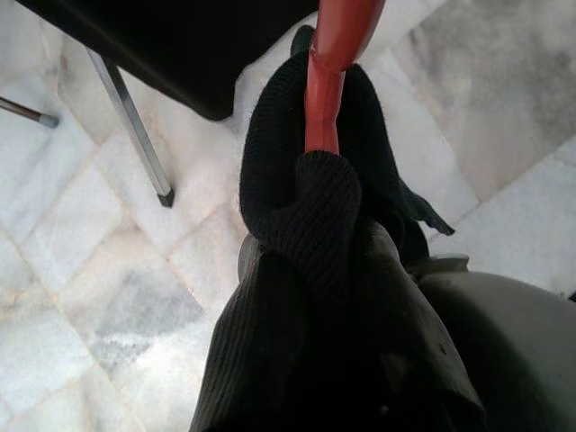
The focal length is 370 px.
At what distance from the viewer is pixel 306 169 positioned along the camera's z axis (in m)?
0.071

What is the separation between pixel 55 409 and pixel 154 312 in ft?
1.039

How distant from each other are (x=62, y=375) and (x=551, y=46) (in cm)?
110.9

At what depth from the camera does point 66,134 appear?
0.791 m

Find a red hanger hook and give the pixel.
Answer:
[329,67]

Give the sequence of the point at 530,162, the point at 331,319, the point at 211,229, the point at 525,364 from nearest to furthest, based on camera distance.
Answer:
the point at 331,319 < the point at 525,364 < the point at 530,162 < the point at 211,229

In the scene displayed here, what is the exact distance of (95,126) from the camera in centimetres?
77.3

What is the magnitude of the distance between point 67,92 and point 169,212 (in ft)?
1.214

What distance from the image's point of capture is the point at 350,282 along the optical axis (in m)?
0.064

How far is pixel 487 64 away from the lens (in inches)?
24.06

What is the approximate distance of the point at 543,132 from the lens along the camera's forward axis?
588 millimetres

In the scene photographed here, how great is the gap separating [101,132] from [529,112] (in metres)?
0.810

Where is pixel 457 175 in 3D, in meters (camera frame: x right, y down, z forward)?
(0.282, -0.073, 0.611)

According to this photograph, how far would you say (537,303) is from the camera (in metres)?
0.095

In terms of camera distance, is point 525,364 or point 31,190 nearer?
point 525,364

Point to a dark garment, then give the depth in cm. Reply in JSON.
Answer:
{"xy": [314, 269], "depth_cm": 6.2}

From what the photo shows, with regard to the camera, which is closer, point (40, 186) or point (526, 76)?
point (526, 76)

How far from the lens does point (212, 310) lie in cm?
69.9

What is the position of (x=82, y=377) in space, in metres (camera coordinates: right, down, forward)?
(-0.430, 0.330, 0.760)
